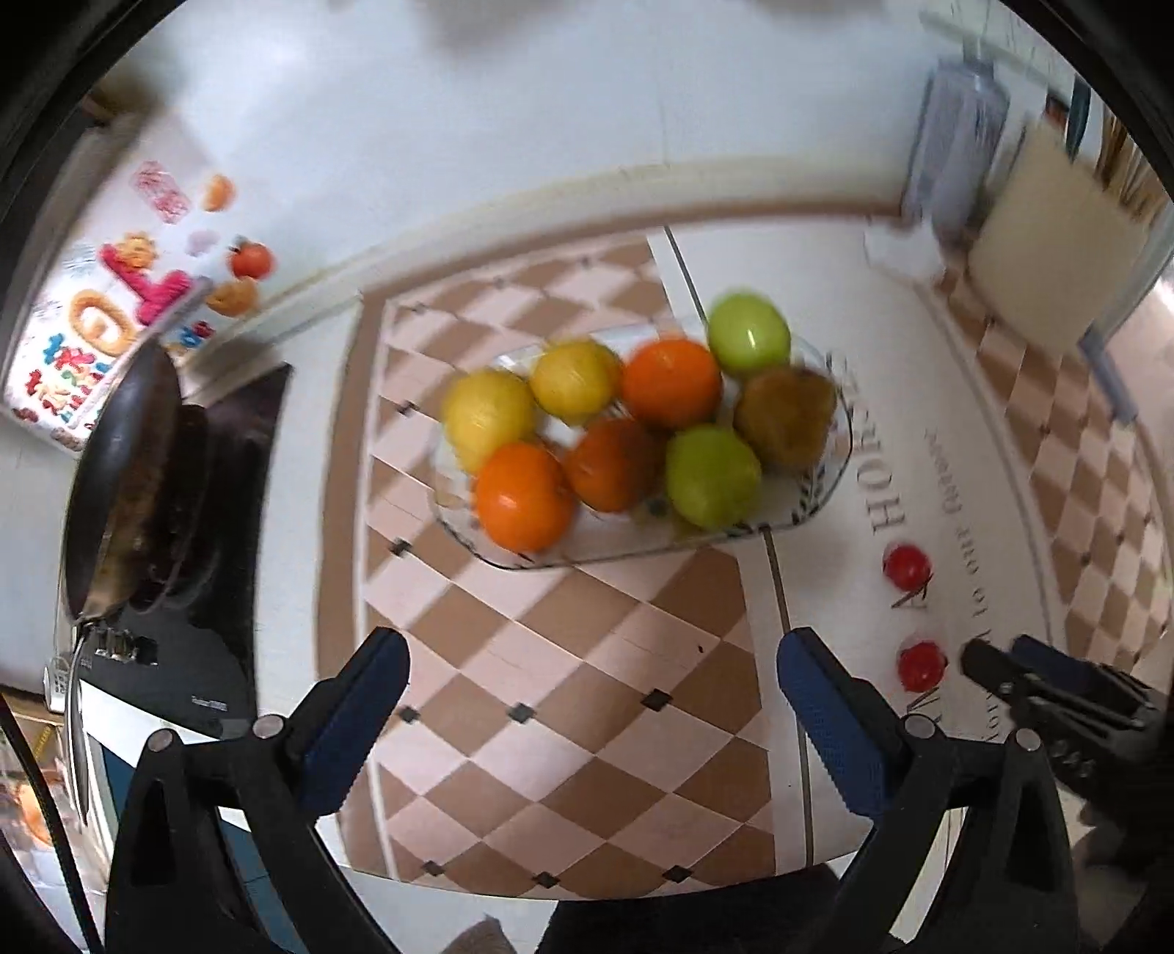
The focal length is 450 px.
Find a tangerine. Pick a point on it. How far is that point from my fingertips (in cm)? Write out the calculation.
Where the fingertips would meet: at (590, 615), depth ≈ 13.1 cm
Tangerine: at (523, 501), depth ≈ 23.7 cm
Ahead = object depth - fingertip depth = 23.7 - 13.1 = 10.6 cm
Right of the fingertips ≈ -3.6 cm
Down from the fingertips ≈ -3.3 cm
Total distance = √(ahead² + right² + down²) = √(10.6² + (-3.6)² + (-3.3)²) = 11.7 cm
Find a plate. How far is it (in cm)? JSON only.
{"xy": [789, 501], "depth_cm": 25.1}
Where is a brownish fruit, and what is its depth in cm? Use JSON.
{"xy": [784, 409], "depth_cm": 22.1}
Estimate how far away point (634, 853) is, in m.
0.212
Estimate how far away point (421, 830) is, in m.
0.234
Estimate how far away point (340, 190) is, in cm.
30.2
